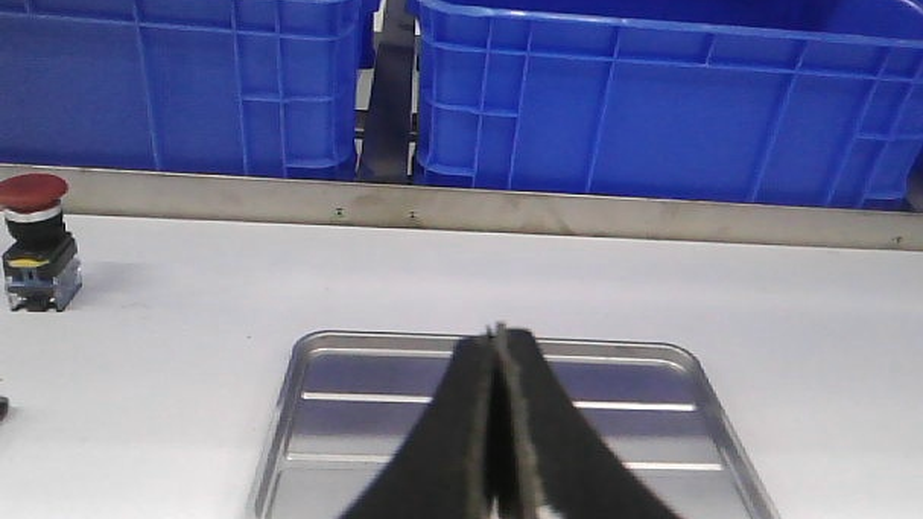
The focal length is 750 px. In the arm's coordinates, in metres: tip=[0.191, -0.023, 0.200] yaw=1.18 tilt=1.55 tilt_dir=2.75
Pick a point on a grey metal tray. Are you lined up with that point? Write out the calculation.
Grey metal tray: pixel (380, 439)
Spot straight below the gripper: below the picture
Gap right in the picture ≈ -0.047 m
Gap up in the picture ≈ 0.207 m
Picture right, in the arm's axes = (cos(yaw), sin(yaw)) = (cos(1.18), sin(1.18)) = (0.381, 0.925)
Picture up, in the arm's axes = (-sin(yaw), cos(yaw)) = (-0.925, 0.381)
Move = gap right × picture right + gap up × picture up = -0.047 × (0.381, 0.925) + 0.207 × (-0.925, 0.381) = (-0.209, 0.035) m
Target = tip + move = (0.191, -0.023) + (-0.209, 0.035) = (-0.018, 0.012) m
Length of the move = √((-0.209)² + 0.035²) = 0.212 m
Lined up (within 0.02 m)? 0.212 ≥ 0.02, so no
